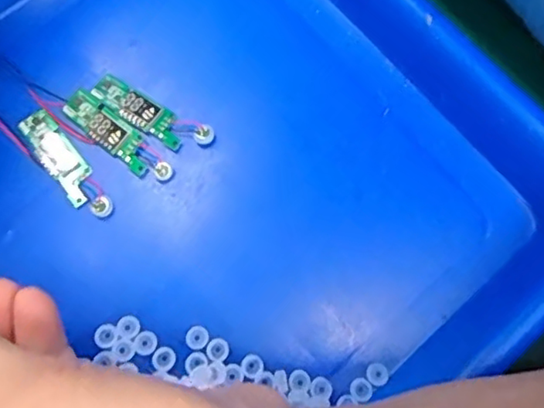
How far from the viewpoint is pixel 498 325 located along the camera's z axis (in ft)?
0.665

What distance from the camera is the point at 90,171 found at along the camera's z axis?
22.8 centimetres

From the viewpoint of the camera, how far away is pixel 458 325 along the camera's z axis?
21.3 centimetres

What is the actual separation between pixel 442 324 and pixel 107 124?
0.486ft

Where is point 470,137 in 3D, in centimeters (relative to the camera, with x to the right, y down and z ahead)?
(8.6, -2.9, 24.6)

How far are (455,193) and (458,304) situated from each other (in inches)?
1.88

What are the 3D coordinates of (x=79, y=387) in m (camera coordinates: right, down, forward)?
(-0.040, 0.038, 0.127)

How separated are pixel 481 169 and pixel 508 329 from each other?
7.0 cm

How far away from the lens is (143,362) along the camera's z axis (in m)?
0.213

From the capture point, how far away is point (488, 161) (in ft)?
0.779

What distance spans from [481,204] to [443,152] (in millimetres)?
30

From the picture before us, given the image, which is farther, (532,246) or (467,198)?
(467,198)

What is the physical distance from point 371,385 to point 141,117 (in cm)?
13.2

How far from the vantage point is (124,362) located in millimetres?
212

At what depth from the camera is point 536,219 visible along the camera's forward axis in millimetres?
216

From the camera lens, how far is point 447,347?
8.28 inches

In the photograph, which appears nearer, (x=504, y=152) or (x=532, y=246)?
(x=532, y=246)

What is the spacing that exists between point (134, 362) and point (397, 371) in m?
0.094

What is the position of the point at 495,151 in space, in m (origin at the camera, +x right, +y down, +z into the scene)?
(0.094, -0.022, 0.238)

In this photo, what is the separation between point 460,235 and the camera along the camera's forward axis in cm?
23.3
